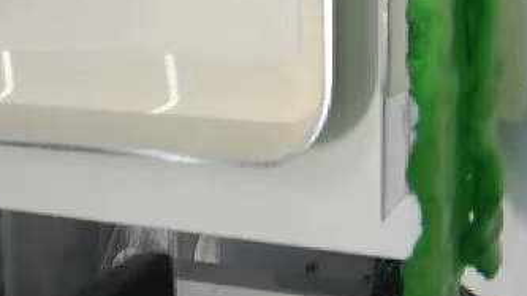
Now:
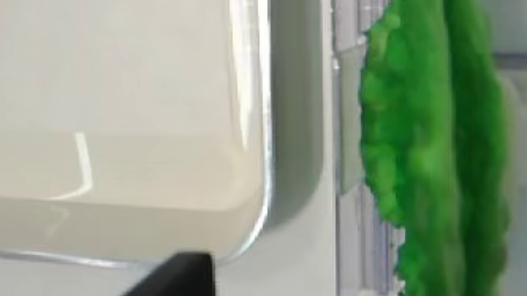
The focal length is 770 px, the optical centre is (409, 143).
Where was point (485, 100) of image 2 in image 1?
out of view
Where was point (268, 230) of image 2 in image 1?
[327, 138]
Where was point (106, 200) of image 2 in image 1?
[190, 113]
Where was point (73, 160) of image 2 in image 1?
[167, 76]
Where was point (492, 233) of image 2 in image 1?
[482, 70]
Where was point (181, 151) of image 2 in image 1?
[256, 68]
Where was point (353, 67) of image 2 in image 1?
out of view
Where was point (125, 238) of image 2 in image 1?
[207, 139]
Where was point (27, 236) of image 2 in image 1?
[127, 135]
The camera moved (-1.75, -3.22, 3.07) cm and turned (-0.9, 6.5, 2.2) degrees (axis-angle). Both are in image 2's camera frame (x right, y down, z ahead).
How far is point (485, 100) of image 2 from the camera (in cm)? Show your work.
In image 1: out of view, so can't triangulate
Depth by eye ~ 12.8 cm
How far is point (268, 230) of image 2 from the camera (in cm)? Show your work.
In image 1: (327, 138)
Lens distortion: small
Without the rotation = (327, 138) rotated by (0.9, -6.5, -2.2) degrees = (237, 131)
Parallax in y = 131 - 230 = -99 px
Pixels from centre = 131 - 143 = -12 px
Depth = (focal length * move down - pixels from centre * move ahead) / parallax = (770 * (-3.22) - (-12) * 3.07) / (-99) = (-2479.4 - (-36.84)) / (-99) = -2442.56 / (-99) = 24.7 cm
